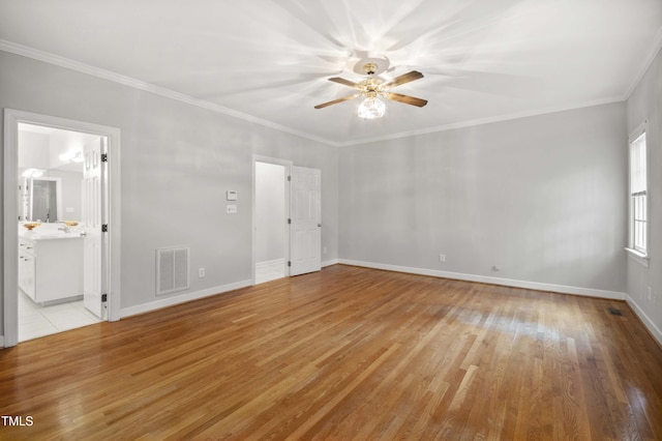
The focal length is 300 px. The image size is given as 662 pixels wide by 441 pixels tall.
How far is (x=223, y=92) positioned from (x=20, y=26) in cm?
195

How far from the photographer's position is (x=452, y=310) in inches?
159

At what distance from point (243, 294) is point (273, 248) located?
314cm

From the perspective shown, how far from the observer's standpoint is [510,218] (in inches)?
205

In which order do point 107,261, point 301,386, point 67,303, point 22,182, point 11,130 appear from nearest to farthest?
point 301,386
point 11,130
point 107,261
point 67,303
point 22,182

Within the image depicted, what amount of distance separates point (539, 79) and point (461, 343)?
3.29 metres

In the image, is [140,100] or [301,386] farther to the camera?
[140,100]

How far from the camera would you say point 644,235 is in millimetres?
3736

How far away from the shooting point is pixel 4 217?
9.45 ft

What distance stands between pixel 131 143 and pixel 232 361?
9.65 feet

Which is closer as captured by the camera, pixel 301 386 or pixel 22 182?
pixel 301 386

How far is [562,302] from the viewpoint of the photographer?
4352 mm

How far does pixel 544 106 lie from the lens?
474 cm

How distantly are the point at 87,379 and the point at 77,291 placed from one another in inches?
106

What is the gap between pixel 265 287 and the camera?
5203 millimetres

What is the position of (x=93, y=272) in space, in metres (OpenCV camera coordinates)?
(-3.00, 0.66, 3.85)

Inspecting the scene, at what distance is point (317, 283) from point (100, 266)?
318 centimetres

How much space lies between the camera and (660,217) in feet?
10.0

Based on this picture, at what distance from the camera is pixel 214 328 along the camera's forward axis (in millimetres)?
3381

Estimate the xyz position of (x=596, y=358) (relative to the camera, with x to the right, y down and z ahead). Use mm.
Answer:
(2375, 1236, 2727)

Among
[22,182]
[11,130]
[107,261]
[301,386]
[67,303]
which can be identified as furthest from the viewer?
[22,182]

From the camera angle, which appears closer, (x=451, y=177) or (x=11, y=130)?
(x=11, y=130)

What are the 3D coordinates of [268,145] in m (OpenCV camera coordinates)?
(-1.14, -1.37, 5.55)
